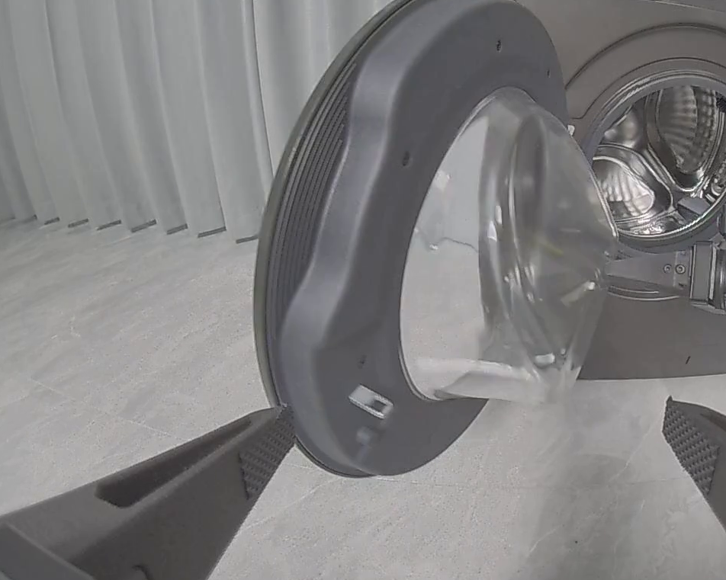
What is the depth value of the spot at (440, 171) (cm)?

About 23.3cm.

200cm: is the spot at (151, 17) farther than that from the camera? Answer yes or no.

No.

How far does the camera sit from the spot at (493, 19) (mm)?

About 226mm.

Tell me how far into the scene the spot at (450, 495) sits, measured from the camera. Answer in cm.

About 62.5cm.

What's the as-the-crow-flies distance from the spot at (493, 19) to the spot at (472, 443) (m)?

About 0.674m.

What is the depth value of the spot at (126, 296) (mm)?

About 1203mm.

